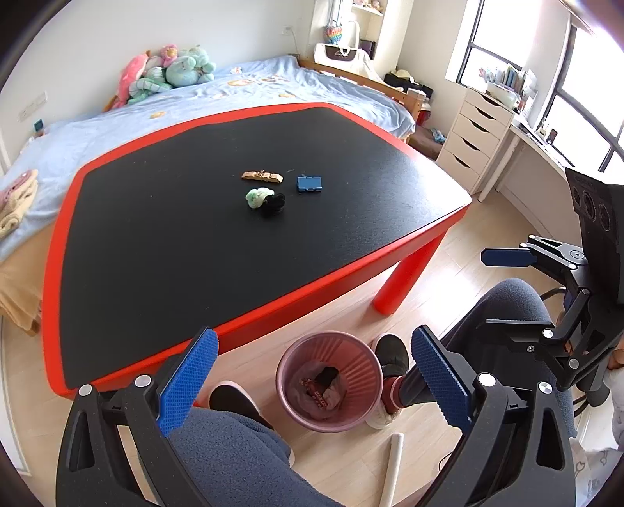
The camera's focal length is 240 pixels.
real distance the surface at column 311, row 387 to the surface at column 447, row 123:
227.2 centimeters
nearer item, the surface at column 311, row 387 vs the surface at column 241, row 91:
The surface at column 311, row 387
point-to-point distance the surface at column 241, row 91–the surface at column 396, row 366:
119.9 centimeters
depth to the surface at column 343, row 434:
51.3 centimeters
